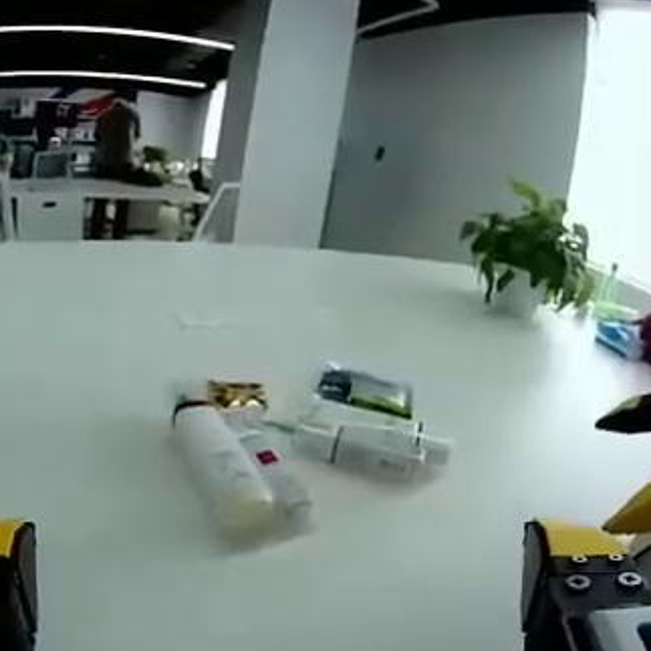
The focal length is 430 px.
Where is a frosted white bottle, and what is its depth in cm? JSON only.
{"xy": [224, 474], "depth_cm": 29.8}
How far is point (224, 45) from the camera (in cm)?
442.6
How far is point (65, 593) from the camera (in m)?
0.207
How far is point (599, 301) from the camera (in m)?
1.352
